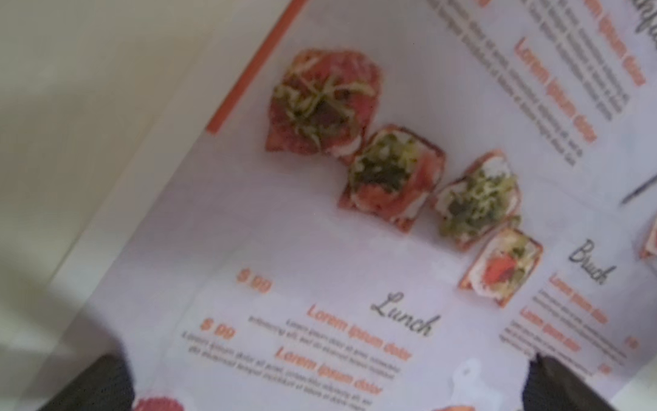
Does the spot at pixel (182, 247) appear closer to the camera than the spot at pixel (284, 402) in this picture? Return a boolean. true
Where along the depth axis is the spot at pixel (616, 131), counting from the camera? 11 cm
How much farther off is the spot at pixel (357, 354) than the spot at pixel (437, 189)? 2 cm
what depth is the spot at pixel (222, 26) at 7 cm
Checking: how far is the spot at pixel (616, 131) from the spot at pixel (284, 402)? 12 cm
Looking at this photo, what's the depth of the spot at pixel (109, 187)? 8 cm
